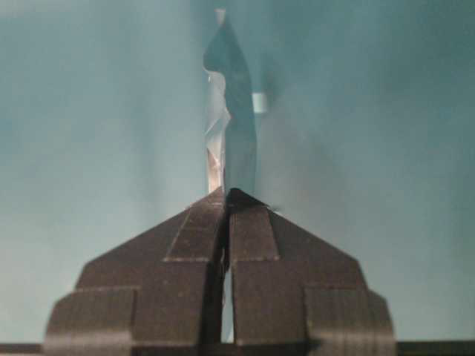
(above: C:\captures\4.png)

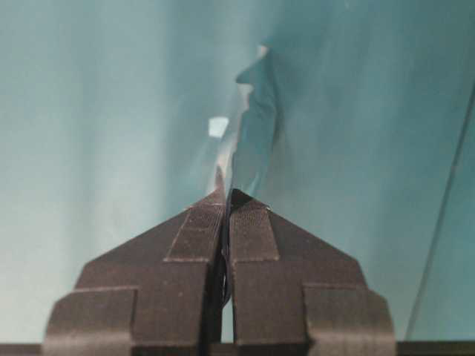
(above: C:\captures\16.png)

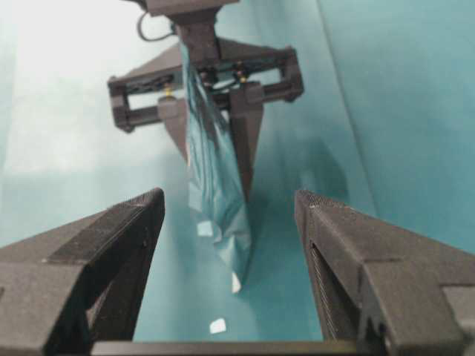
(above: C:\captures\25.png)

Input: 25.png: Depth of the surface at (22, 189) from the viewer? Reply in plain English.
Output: I'd estimate 17.5 in.
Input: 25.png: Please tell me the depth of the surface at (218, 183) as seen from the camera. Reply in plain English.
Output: Roughly 11.0 in from the viewpoint.
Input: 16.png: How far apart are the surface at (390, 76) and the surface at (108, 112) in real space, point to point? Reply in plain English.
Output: My estimate is 6.8 in.
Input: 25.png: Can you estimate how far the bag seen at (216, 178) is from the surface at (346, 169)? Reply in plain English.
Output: Straight line: 8.0 in.
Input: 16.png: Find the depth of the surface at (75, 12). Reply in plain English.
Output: Looks like 10.8 in.
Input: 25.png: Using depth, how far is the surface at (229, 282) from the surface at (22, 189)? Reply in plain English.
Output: Roughly 8.3 in.
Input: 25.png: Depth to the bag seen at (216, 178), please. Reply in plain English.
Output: That's 10.9 in.
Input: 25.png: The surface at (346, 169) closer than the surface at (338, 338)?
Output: no
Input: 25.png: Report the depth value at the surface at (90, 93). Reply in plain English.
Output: I'd say 19.4 in.
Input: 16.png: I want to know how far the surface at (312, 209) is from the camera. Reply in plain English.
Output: Roughly 12.8 in from the viewpoint.
